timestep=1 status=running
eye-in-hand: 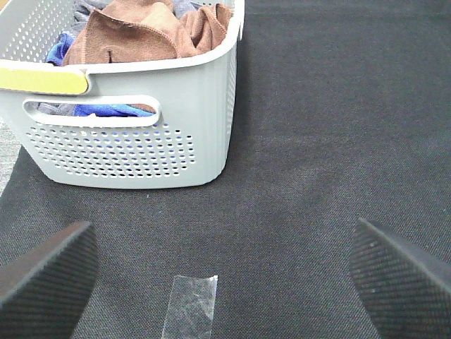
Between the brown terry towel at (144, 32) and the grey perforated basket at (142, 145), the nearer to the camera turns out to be the grey perforated basket.
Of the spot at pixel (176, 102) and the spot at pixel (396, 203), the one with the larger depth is the spot at pixel (396, 203).
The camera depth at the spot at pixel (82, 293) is 4.3 in.
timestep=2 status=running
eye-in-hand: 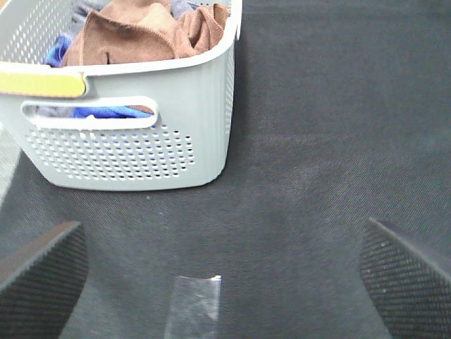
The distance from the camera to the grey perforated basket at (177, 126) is 13.1 in.
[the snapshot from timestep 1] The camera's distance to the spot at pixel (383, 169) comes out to 17.2 in.
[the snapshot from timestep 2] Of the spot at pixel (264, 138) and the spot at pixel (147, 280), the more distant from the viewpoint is the spot at pixel (264, 138).
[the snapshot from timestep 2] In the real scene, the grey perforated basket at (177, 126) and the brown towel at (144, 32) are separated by 7.0 in, point to point.
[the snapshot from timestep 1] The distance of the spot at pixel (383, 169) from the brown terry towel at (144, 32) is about 13.6 in.
